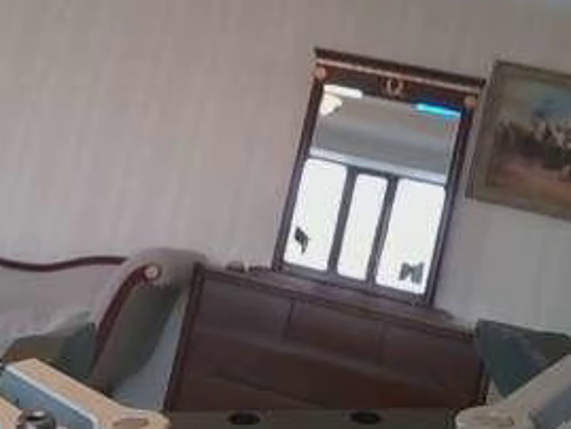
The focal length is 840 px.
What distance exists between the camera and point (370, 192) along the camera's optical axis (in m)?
3.62

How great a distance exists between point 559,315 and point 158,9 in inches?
85.87

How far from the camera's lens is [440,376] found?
3.15 m

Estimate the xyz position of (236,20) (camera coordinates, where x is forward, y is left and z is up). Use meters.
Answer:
(3.726, 0.224, 0.881)

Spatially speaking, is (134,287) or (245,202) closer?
(134,287)

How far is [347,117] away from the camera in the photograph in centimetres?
363.7

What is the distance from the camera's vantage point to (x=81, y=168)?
377.1 centimetres

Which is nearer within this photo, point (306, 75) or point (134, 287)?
point (134, 287)

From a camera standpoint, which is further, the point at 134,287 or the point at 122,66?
the point at 122,66

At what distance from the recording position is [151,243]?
3717 millimetres

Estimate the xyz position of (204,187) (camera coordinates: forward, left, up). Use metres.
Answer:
(3.716, 0.363, 0.123)

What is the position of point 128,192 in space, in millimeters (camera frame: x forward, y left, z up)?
(3748, 711, 104)

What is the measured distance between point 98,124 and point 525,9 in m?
1.95

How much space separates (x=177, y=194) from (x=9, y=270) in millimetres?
815

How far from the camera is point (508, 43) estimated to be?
359.4cm

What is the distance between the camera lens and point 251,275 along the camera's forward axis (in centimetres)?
333.3

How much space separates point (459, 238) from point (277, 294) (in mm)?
863

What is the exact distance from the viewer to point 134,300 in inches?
122.07

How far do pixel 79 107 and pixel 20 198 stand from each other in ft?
1.64

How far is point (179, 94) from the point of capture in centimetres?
374.2

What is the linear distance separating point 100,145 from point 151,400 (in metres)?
1.15
